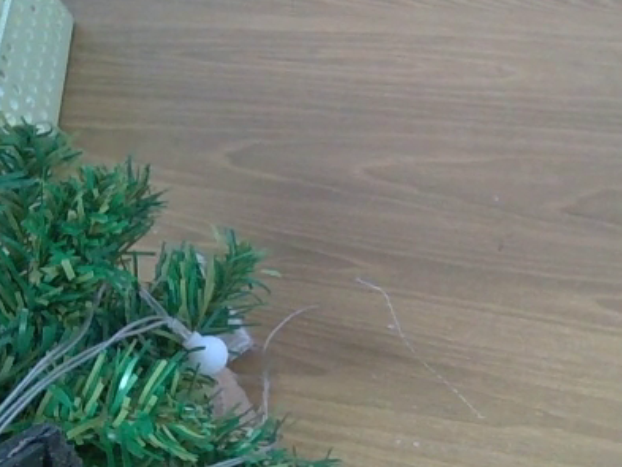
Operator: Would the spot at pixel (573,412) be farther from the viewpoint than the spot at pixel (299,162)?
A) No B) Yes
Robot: A
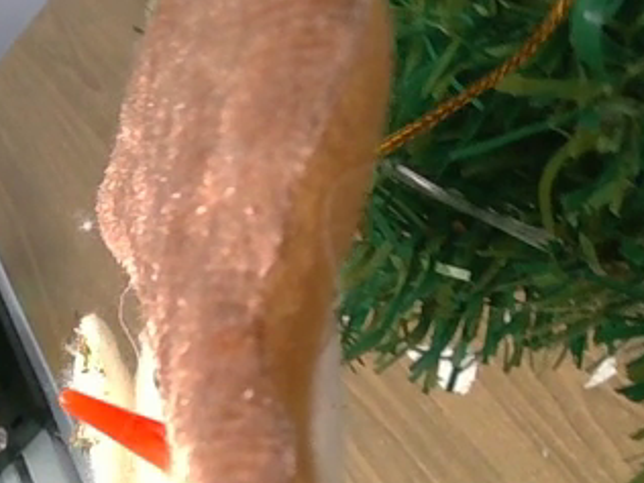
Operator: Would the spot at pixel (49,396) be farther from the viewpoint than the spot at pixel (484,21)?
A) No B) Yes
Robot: B
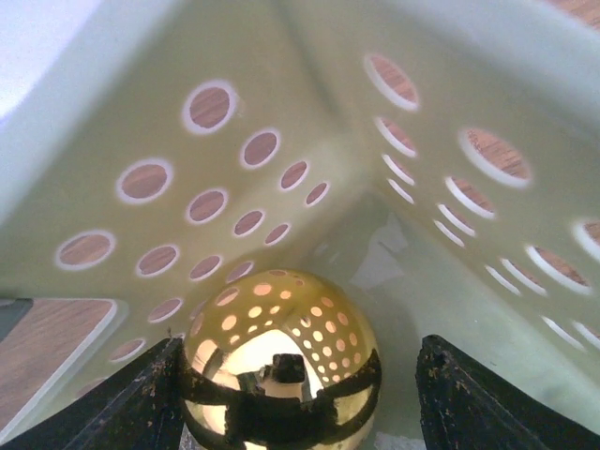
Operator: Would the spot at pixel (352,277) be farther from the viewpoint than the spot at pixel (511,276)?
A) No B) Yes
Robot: B
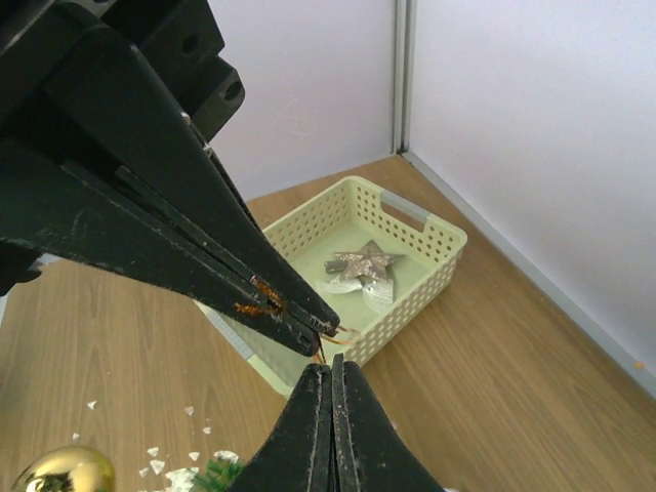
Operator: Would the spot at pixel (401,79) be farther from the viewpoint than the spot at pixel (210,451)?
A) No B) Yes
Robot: B
